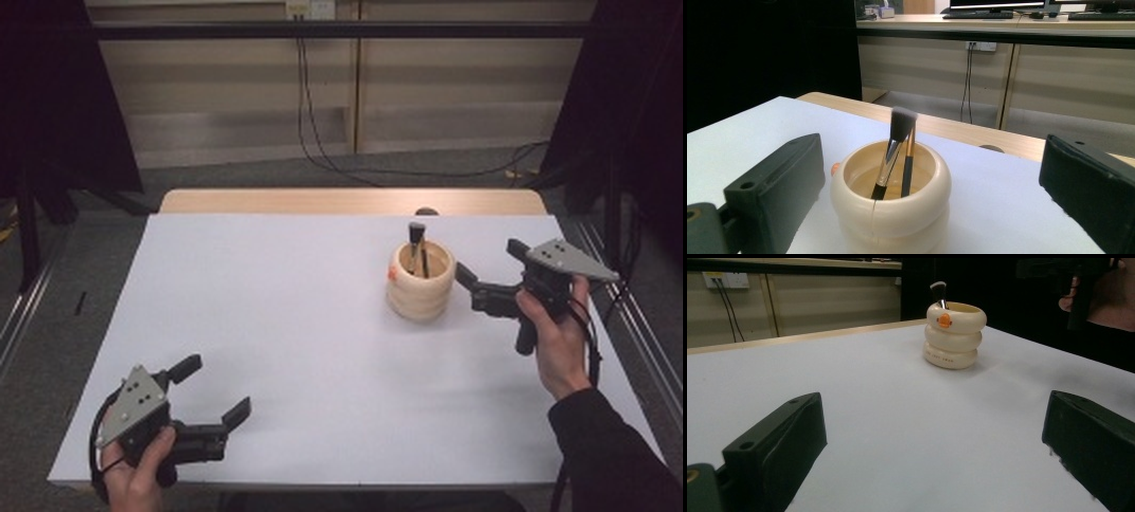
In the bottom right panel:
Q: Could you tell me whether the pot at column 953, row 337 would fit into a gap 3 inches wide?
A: no
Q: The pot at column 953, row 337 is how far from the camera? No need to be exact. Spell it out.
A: fifteen inches
